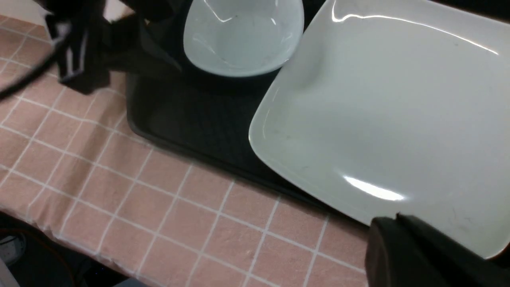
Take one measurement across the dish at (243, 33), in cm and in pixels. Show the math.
Actual size: about 12.6 cm
Edge pixels: (183, 38), (300, 38)
Size in the image = 300 - 183 = 117 px
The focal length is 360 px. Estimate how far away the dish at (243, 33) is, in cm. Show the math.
Distance = focal length * actual size / size in the image = 360 * 12.6 / 117 = 38.8 cm
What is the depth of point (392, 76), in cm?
36.5
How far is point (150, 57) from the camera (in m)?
0.248
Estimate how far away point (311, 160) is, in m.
0.347
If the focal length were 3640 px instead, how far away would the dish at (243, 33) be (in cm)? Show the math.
Distance = focal length * actual size / size in the image = 3640 * 12.6 / 117 = 392.0 cm
